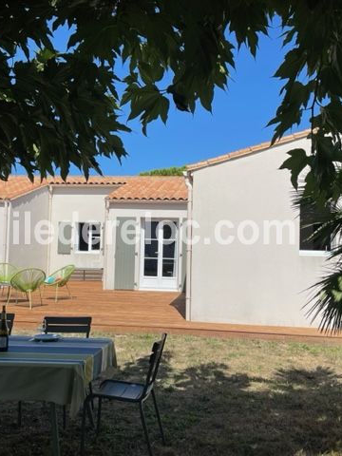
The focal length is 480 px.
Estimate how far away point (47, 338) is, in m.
4.789
